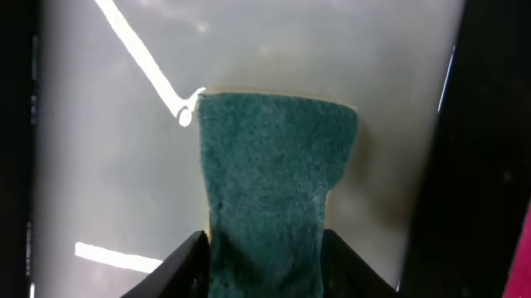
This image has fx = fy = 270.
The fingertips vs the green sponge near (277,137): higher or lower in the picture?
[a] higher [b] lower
b
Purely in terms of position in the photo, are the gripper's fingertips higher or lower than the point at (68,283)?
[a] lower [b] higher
b
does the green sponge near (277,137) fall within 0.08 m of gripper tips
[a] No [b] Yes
b
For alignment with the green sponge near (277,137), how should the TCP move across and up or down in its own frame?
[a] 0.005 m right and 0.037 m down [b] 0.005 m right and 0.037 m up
b
